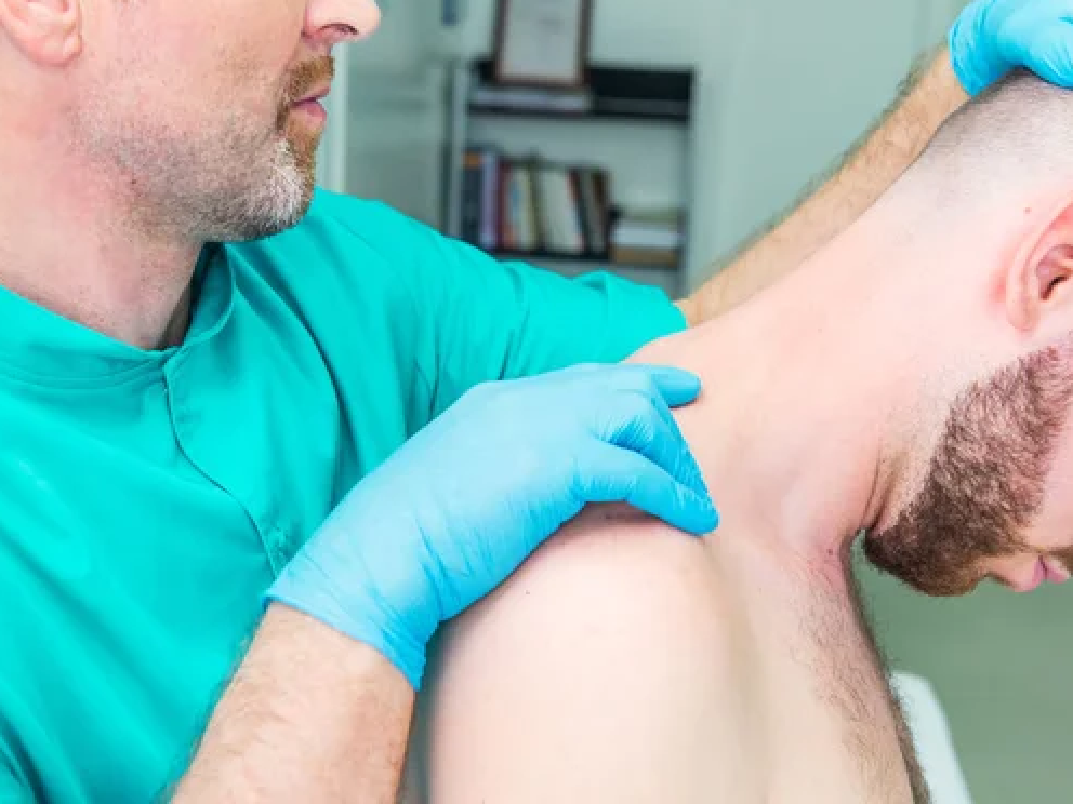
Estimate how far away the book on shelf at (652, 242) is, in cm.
419.1
